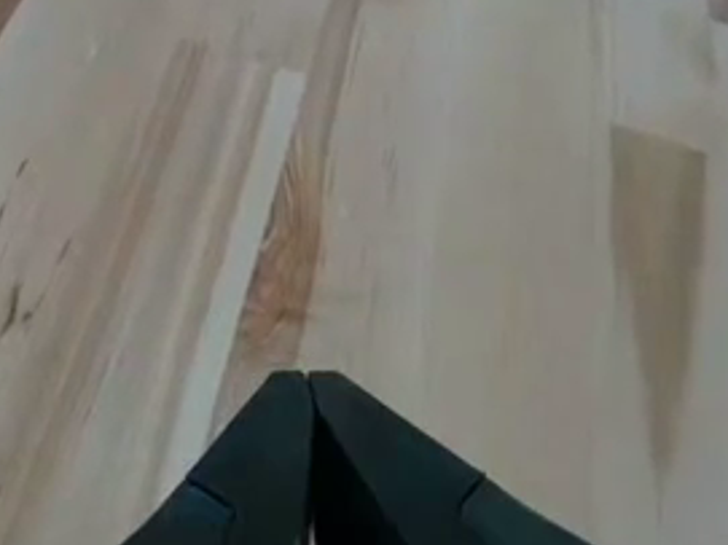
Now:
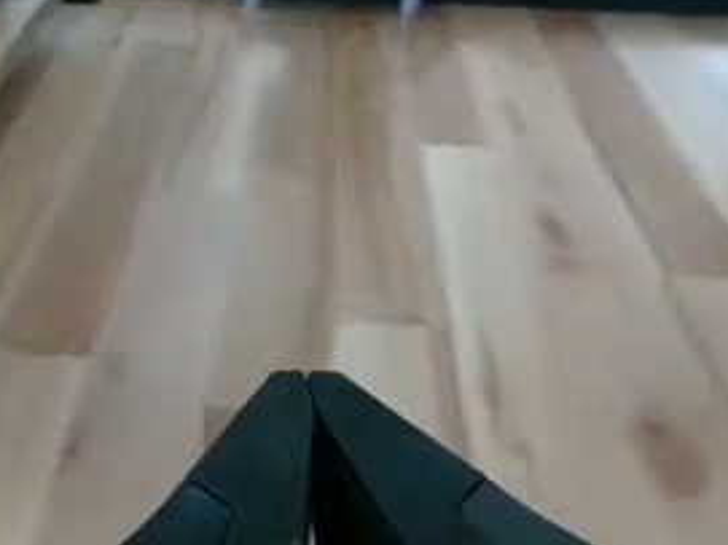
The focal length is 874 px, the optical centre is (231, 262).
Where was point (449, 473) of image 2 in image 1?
on the gripper
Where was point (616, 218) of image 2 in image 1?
out of view
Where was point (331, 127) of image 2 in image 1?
out of view
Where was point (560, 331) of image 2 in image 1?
out of view
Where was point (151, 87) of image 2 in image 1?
out of view
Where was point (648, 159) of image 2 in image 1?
out of view
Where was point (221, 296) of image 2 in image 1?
out of view
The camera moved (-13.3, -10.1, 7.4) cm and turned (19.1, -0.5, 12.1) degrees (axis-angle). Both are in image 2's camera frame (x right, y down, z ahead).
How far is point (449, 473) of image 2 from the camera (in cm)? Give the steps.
In image 1: it moves with the camera, so can't triangulate
Depth by eye ≈ 7.6 cm
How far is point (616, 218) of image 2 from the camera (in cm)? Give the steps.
In image 1: out of view, so can't triangulate
Depth by eye ≈ 39.2 cm
